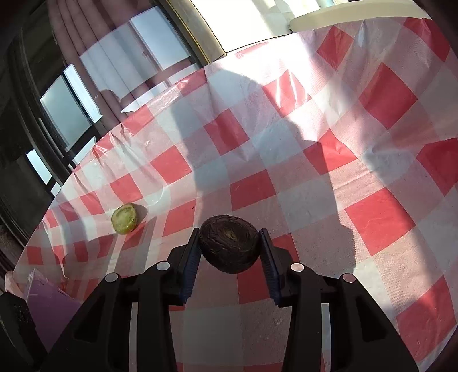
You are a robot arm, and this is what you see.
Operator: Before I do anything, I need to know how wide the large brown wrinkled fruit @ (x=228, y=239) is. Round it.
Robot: It's about 0.04 m across.
